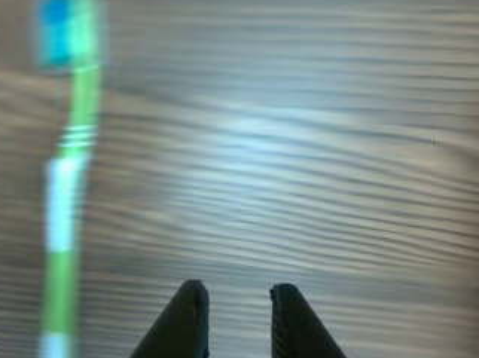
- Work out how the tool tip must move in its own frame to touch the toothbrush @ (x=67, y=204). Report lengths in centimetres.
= left: 7.2, then down: 4.3, then forward: 9.5
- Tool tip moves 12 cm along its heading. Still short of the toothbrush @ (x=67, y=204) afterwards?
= Nope.
